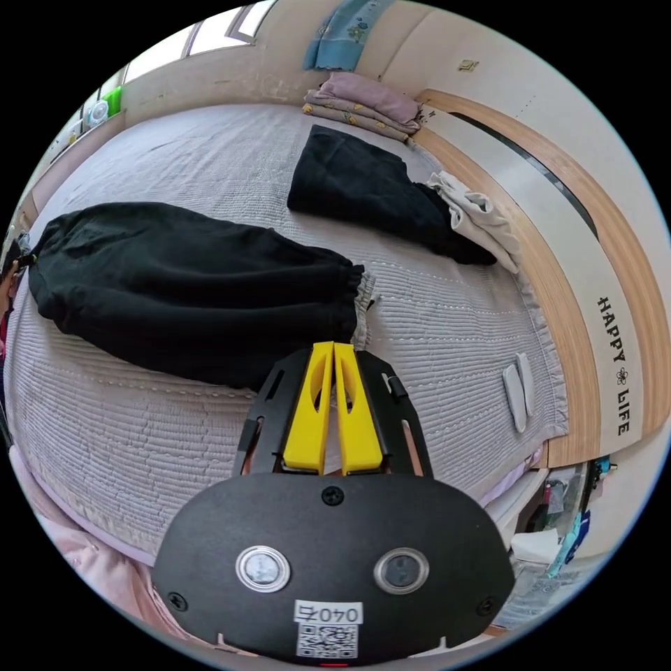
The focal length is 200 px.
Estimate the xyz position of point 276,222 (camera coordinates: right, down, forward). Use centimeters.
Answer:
(-13.0, -25.5, 35.7)

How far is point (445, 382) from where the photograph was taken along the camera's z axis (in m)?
0.343

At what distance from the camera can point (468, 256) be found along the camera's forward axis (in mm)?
495

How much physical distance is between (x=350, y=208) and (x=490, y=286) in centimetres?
51.4

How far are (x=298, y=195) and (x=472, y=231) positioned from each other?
1.521 ft

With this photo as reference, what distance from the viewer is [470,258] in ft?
1.650

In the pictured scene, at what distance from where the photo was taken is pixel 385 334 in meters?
0.341

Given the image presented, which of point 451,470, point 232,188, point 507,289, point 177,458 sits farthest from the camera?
point 507,289

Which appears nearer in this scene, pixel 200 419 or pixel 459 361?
pixel 200 419

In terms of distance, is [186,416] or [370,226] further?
[370,226]

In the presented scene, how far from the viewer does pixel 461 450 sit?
0.305m

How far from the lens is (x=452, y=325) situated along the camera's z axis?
0.404m

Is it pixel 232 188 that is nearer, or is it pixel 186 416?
pixel 186 416

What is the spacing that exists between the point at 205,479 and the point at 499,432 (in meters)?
0.586

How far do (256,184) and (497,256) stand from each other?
72.9cm

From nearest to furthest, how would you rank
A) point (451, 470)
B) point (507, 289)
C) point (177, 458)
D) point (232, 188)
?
point (177, 458) < point (451, 470) < point (232, 188) < point (507, 289)

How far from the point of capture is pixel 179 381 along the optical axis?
0.730ft

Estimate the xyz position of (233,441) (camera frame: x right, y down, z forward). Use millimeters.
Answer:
(-141, 130, 223)

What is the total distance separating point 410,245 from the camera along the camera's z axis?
0.451m

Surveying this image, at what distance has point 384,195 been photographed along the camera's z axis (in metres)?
0.385

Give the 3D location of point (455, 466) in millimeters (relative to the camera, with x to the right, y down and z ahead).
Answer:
(222, 232, 291)

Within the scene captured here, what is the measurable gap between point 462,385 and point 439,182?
0.663 m

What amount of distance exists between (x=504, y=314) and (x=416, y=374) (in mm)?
460
